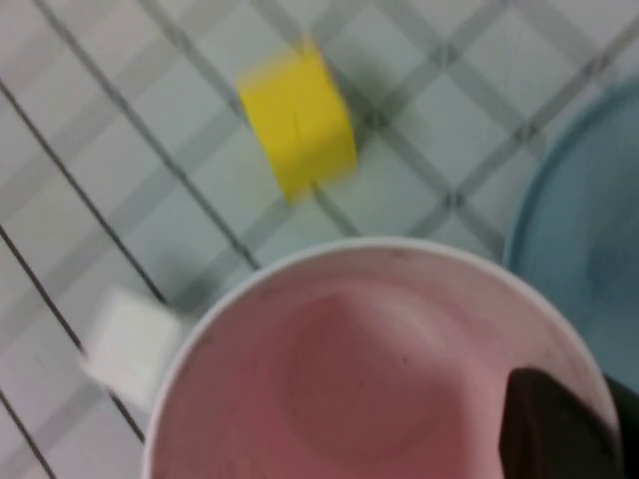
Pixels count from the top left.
**Question:** Would the point at 104,255 be more than 0.5 metres from the camera in this shot?
**Answer:** no

**Question:** camera to the point at 332,167 distance pls
[m]
**Answer:** The point at 332,167 sits about 0.260 metres away.

**Question:** Where along the depth axis is the point at 452,225, counting from the camera? [m]
**Answer:** Depth: 0.261 metres.

**Question:** Find the distance between the point at 117,251 and the camera. [m]
**Answer:** 0.280 metres or so.

**Question:** What's the range from the camera to the point at 491,23? [m]
**Answer:** Roughly 0.276 metres.

